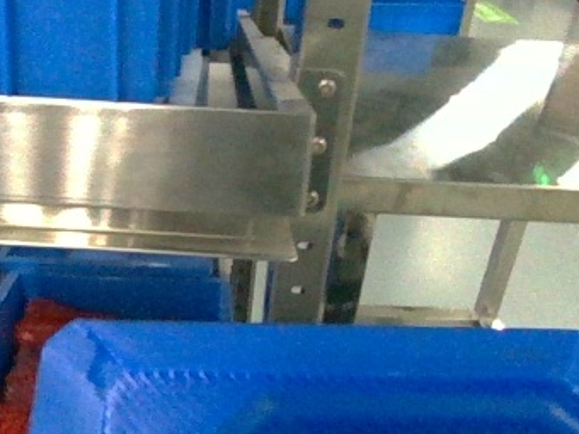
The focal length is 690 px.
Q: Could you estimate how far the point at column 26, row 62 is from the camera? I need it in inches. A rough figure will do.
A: Close to 16 inches.
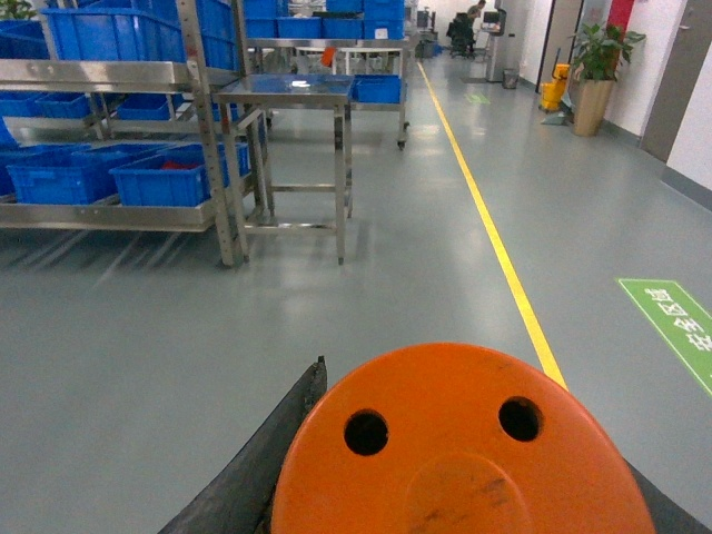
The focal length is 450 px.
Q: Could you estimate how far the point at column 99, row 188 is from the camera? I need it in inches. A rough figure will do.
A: Close to 78 inches.
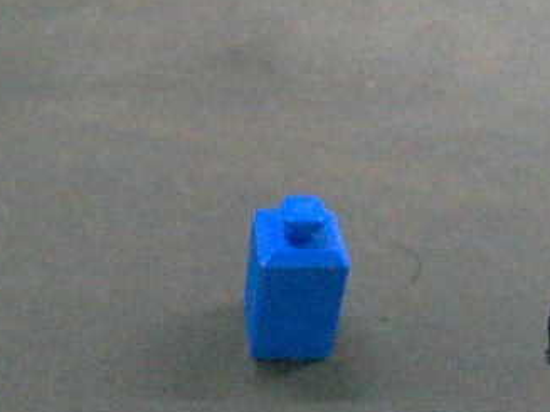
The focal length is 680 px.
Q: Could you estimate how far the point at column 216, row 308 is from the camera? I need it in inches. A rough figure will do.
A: Close to 16 inches.
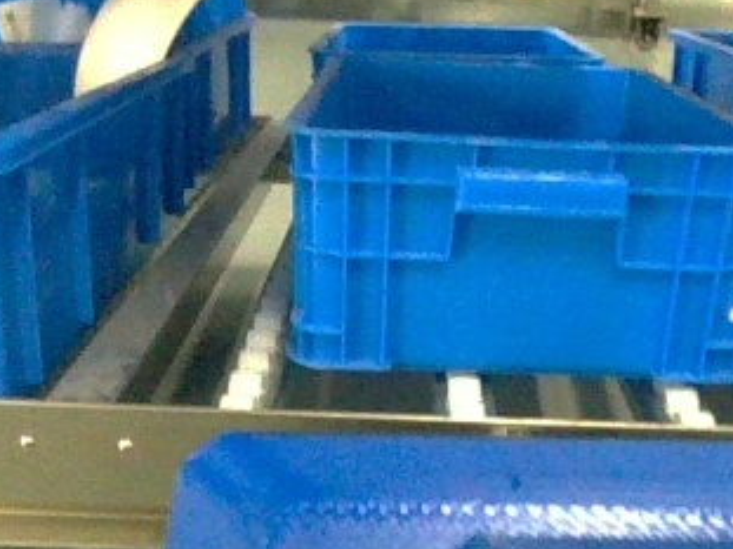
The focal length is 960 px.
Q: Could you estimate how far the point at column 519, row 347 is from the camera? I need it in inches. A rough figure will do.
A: Close to 25 inches.
